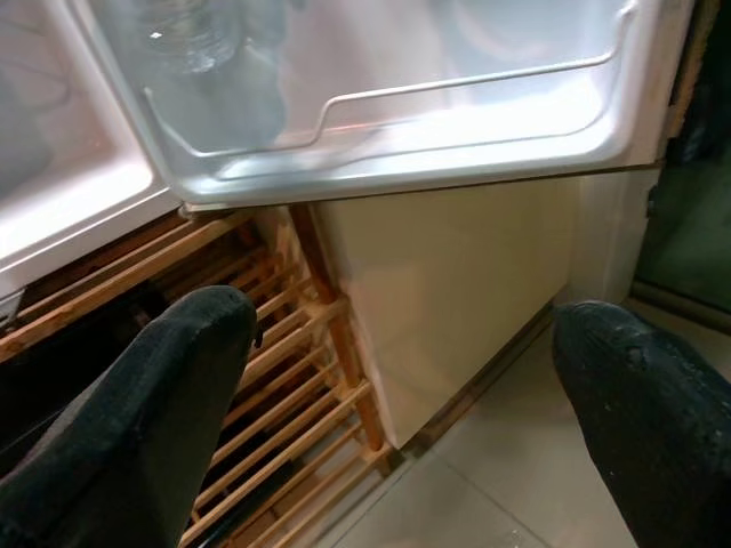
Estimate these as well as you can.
Question: Is the surface at 599,226 nearer than 700 mm to the camera or not?
Answer: No

Question: Is the surface at 95,209 nearer than 900 mm to the camera or not?
Answer: Yes

Question: Is the surface at 415,91 nearer than 600 mm to the camera or not?
Answer: Yes

Question: Is the surface at 211,171 nearer than 200 mm to the camera or not?
Answer: No

Question: Is the surface at 315,490 nearer than 2000 mm to the camera or not?
Answer: Yes

Question: Is the surface at 331,249 nearer than 400 mm to the camera or not?
Answer: No

Question: The surface at 415,91 from the surface at 95,209, distance?
Answer: 335 mm

Question: How long would a straight line from the surface at 331,249 to the surface at 378,142 be?
Answer: 257 mm

